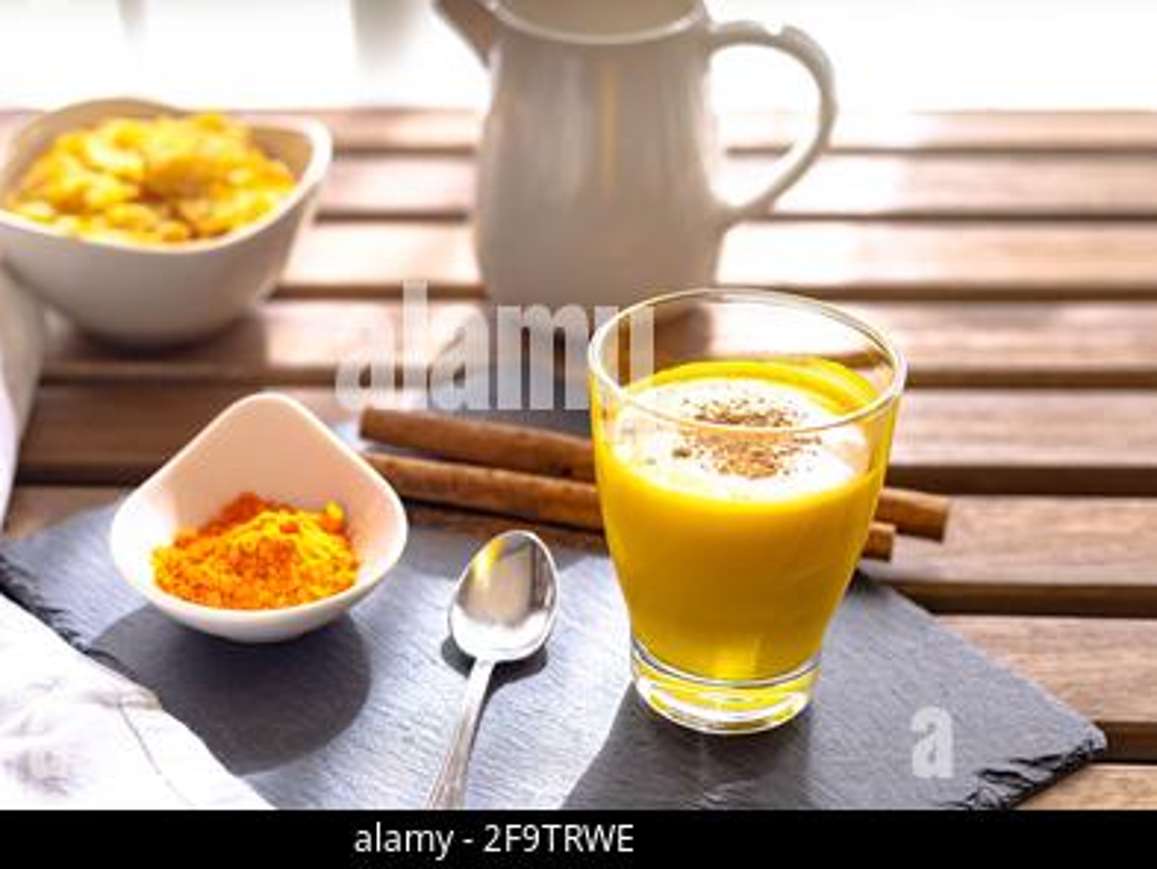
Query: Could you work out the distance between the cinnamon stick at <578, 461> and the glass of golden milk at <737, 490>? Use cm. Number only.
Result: 11.2
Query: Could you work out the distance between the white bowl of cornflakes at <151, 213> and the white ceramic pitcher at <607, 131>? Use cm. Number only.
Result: 13.8
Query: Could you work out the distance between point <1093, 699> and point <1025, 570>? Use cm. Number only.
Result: 5.4
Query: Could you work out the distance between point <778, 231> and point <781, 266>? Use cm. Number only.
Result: 2.6
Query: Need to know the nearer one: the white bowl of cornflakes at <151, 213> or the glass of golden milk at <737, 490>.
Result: glass of golden milk
